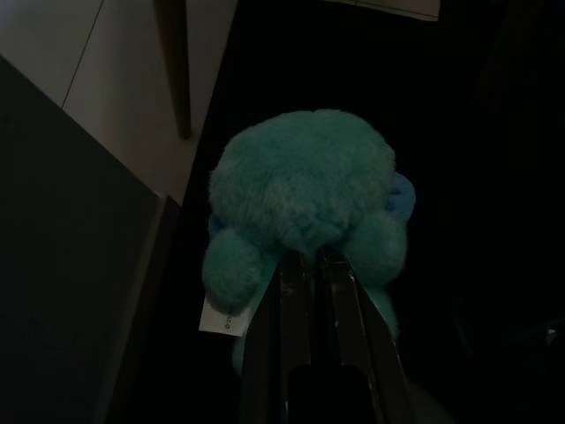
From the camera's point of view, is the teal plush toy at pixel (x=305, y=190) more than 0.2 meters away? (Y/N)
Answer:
N
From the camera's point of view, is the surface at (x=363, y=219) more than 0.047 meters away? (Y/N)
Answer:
Y
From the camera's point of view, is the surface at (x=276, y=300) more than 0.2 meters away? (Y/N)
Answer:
N
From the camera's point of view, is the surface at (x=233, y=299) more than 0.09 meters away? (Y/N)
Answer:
Y
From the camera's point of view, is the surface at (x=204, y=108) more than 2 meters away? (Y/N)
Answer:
N
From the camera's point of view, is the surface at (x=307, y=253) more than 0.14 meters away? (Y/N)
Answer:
N
